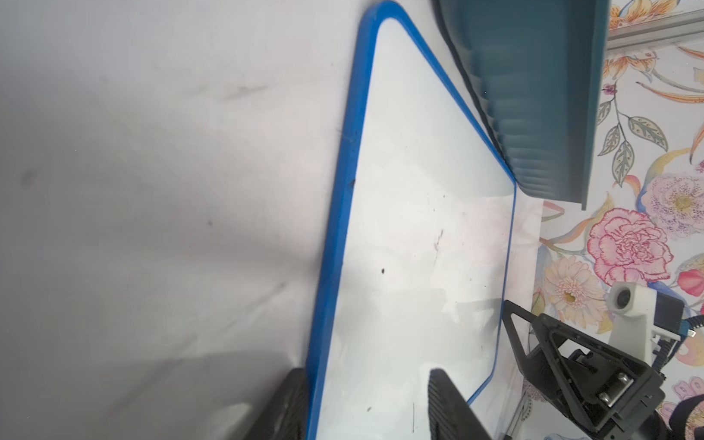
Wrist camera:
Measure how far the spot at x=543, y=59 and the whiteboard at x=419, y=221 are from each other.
The 3D distance between the spot at x=543, y=59 and the whiteboard at x=419, y=221 comes to 9.2 centimetres.

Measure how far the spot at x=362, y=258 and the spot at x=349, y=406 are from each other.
The 3D distance between the spot at x=362, y=258 and the spot at x=349, y=406 comes to 5.8 centimetres.

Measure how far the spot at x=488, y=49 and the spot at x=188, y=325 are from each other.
The 3D distance between the spot at x=488, y=49 and the spot at x=188, y=325 comes to 16.8 centimetres.

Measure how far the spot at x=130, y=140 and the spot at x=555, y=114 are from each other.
The 3D distance between the spot at x=130, y=140 and the spot at x=555, y=114 comes to 19.6 centimetres.

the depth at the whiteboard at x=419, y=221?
The estimated depth of the whiteboard at x=419, y=221 from the camera is 14.7 centimetres.

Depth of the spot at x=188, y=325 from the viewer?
The camera is separated from the spot at x=188, y=325 by 7.0 centimetres.

